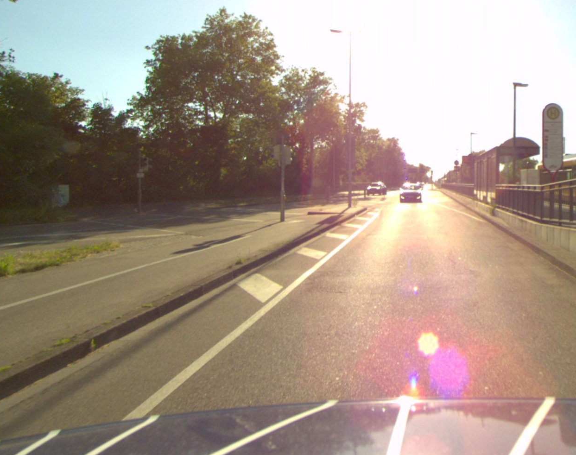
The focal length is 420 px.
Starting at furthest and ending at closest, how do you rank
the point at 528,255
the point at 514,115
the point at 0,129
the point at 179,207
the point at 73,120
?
the point at 73,120
the point at 179,207
the point at 0,129
the point at 514,115
the point at 528,255

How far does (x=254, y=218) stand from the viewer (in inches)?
861

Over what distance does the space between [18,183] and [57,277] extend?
15768mm

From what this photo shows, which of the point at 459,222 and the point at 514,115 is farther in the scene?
the point at 459,222

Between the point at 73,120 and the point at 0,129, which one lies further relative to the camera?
the point at 73,120

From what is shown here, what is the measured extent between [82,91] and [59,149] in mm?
11216

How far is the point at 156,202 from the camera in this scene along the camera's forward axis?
34181 millimetres

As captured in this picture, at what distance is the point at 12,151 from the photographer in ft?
71.2

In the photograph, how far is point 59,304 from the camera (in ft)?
22.5

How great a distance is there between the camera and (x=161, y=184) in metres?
37.5

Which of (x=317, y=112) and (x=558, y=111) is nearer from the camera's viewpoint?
(x=558, y=111)

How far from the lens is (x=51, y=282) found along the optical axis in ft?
28.1

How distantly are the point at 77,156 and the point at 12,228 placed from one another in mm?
11319

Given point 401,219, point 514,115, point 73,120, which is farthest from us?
point 73,120

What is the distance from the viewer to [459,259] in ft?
27.3

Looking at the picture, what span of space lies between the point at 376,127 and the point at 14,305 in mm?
54108

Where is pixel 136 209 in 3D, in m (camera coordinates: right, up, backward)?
(-8.39, 1.18, -28.74)

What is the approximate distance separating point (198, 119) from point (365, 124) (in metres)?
25.2

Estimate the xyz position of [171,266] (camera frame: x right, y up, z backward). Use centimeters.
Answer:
(-208, -72, -936)

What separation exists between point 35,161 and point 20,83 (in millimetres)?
5270

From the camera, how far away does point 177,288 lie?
717cm

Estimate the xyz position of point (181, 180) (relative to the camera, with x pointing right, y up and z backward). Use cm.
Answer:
(-788, 391, -3733)

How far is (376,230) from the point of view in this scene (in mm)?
14574
